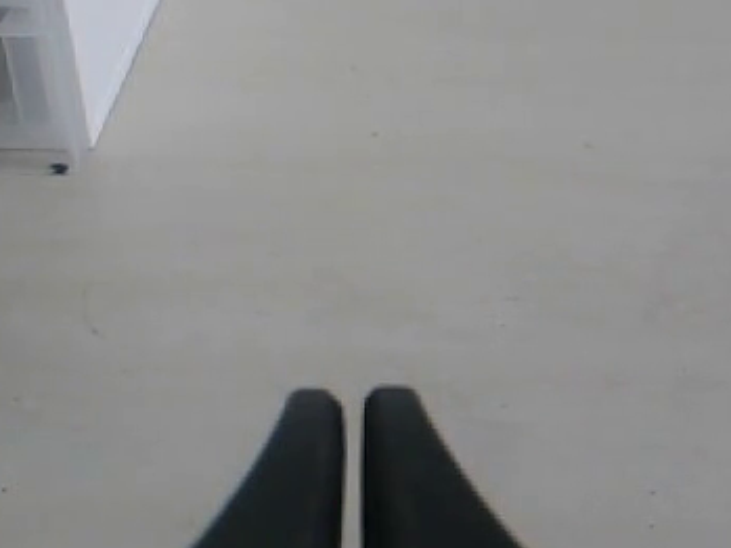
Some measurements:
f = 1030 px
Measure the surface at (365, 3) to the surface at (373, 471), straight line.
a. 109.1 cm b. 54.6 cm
b.
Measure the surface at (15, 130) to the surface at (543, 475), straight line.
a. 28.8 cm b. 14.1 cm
a.
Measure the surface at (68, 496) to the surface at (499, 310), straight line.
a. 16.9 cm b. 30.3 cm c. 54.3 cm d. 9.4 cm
a.
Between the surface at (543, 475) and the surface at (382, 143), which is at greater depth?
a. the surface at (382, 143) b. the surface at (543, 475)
a.
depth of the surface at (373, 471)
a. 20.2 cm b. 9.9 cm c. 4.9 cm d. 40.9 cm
b.
